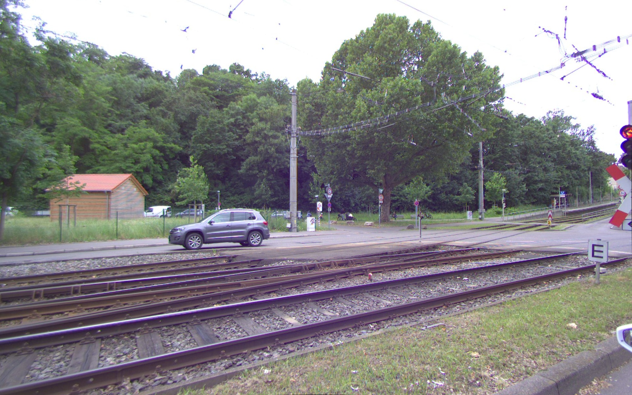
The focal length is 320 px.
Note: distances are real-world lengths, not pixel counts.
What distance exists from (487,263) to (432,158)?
28.2 m

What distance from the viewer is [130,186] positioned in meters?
33.6

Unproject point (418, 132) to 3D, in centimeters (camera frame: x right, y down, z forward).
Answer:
(907, -589, 2948)

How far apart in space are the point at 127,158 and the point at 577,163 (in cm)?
8413

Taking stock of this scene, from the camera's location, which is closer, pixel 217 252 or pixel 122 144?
pixel 217 252

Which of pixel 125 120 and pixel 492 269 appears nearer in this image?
pixel 492 269

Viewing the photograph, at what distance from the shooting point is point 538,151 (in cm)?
6669

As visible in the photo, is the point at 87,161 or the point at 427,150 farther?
the point at 87,161

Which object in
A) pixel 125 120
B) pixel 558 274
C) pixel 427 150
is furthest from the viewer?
pixel 125 120

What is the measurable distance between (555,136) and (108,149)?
85.6 m

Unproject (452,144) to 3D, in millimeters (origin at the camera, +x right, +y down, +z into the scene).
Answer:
(14832, -5821, 35802)

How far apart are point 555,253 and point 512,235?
7669 mm

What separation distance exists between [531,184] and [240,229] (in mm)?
63282

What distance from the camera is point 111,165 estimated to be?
46.4 m

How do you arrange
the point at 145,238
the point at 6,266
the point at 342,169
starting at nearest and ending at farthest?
the point at 6,266, the point at 145,238, the point at 342,169

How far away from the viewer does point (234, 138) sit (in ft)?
168

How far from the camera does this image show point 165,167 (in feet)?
176

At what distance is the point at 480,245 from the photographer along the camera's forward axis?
46.0 feet

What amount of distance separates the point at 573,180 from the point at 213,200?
80100 mm

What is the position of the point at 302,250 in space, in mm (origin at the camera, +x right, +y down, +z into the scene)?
(-574, 1770, 11930)

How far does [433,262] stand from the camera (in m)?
10.2

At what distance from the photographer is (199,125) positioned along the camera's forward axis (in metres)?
52.1

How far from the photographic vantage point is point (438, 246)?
14932mm
